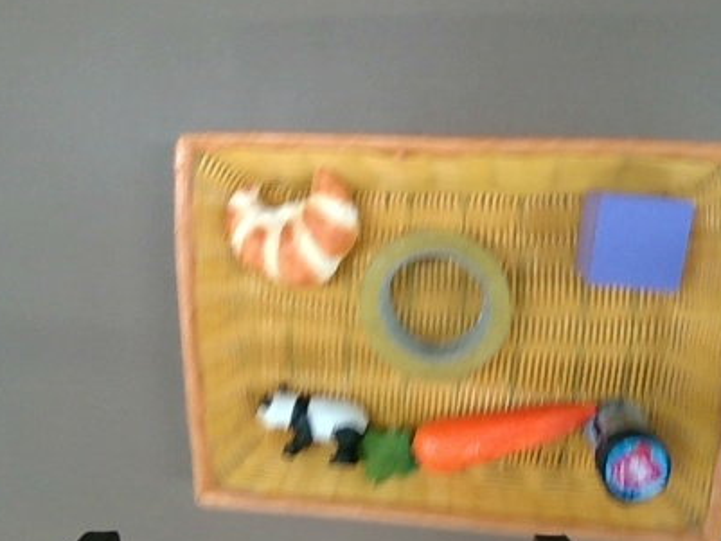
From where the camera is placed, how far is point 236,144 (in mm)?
506

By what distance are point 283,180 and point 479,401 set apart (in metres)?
0.234

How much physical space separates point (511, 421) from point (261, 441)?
0.682 feet

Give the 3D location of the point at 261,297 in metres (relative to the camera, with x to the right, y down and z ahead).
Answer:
(-0.081, 0.023, 0.572)

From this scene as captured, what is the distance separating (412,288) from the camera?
1.819ft

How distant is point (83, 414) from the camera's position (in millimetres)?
613

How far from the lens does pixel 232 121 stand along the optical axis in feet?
1.843

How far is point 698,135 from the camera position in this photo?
1.669 feet

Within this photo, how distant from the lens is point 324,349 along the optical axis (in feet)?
1.877

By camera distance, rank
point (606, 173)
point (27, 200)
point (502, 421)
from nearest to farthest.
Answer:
1. point (606, 173)
2. point (502, 421)
3. point (27, 200)

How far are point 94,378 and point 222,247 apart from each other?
17.9 centimetres

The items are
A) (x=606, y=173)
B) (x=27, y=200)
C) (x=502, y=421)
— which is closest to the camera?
(x=606, y=173)

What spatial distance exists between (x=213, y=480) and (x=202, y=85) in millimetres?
313

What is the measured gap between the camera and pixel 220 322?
21.85 inches

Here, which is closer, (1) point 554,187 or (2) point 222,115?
(1) point 554,187

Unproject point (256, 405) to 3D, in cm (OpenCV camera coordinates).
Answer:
(-8.8, 11.4, 58.2)

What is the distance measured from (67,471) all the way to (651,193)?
1.789ft

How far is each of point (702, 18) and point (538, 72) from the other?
11.8cm

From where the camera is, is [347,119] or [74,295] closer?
[347,119]

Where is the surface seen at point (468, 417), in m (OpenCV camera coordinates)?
(0.085, 0.117, 0.544)

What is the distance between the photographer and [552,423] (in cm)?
52.3

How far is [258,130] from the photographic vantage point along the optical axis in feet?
1.836

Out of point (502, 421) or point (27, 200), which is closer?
point (502, 421)
